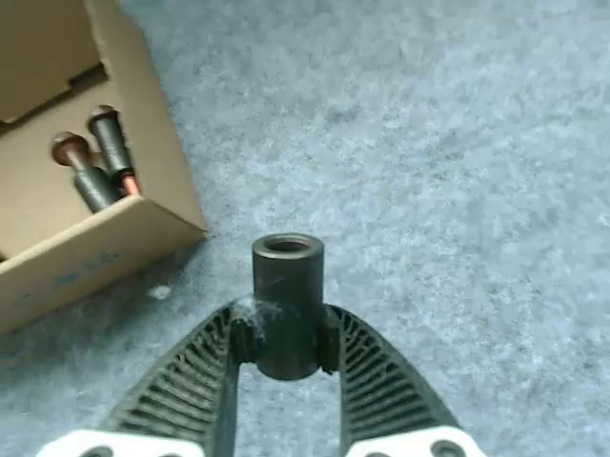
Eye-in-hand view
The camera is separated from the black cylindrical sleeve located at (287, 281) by 0.10 m.
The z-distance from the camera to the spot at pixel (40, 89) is 0.26 m.
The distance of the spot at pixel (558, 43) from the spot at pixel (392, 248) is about 0.12 m.
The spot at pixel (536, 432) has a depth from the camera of 0.15 m.
